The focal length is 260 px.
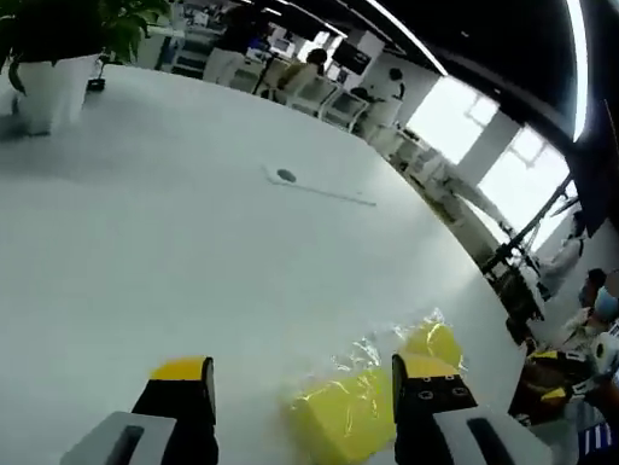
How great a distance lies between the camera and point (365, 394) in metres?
0.18

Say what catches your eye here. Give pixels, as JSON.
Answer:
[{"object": "potted plant", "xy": [57, 59]}, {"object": "small round cable cover", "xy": [286, 176]}]

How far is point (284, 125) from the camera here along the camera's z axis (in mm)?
717

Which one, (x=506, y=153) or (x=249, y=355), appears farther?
(x=506, y=153)

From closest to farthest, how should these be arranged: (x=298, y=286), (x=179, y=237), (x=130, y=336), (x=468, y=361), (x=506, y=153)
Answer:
(x=130, y=336)
(x=179, y=237)
(x=298, y=286)
(x=468, y=361)
(x=506, y=153)

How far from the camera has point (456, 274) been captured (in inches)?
23.00

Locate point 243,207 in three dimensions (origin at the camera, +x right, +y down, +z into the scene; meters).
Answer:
(-0.091, -0.035, 0.342)

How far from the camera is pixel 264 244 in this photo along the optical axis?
311 millimetres

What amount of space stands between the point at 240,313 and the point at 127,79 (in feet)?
2.35

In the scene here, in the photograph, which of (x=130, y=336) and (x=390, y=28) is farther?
(x=390, y=28)

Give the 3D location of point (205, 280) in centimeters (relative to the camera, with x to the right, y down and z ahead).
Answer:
(-10.0, 4.6, 22.9)

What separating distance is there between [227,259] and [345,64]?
3.70 meters

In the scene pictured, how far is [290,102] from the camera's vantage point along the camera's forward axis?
227.9 cm

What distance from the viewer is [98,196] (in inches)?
8.53

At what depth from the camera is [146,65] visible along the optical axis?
1.84m

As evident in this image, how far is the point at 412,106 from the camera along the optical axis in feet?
16.66

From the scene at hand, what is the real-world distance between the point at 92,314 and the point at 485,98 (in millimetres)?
6004

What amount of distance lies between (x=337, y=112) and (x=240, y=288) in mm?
3117
